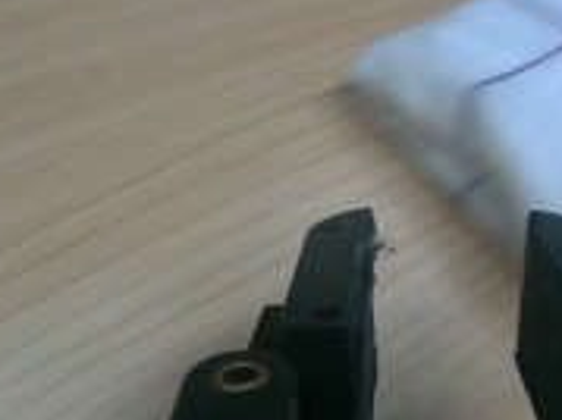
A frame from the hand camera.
From the camera, how far is the spot at pixel (x=503, y=349) (cm)? Round it. Just the number.
13

distance camera the spot at pixel (x=394, y=108)
[cm] Round it. Just the number.
16

How far into the scene is the spot at pixel (x=243, y=311), counting from the camera (cm)? Round it. Just the number.
14

Of the spot at pixel (x=353, y=346) and the spot at pixel (x=230, y=70), which one is farther from the camera?
spot at pixel (x=230, y=70)

Find out if the spot at pixel (x=133, y=177) is farther than 40 cm from the camera
True or false?
False.

